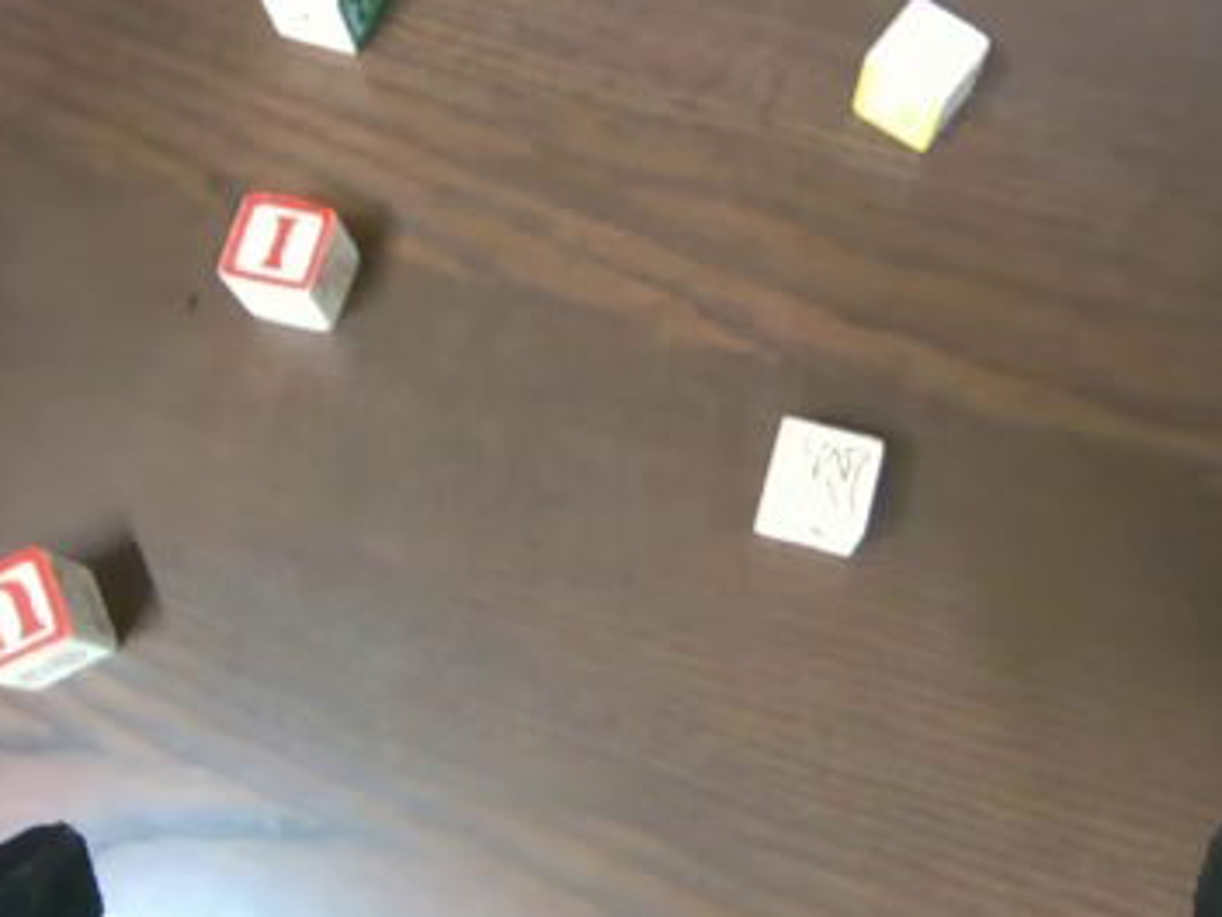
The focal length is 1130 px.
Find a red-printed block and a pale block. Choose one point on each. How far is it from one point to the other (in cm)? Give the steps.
Red-printed block: at (29, 616), depth ≈ 32.0 cm
Pale block: at (824, 477), depth ≈ 32.5 cm
Offset in the image plane ≈ 23.1 cm
Depth offset = 32.5 - 32.0 = 0.5 cm
Straight-line distance = √(offset in the image plane² + depth offset²) = √(23.1² + 0.5²) = 23.1 cm
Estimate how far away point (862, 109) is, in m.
0.387
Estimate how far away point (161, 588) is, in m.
0.353
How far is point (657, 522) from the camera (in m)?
0.354
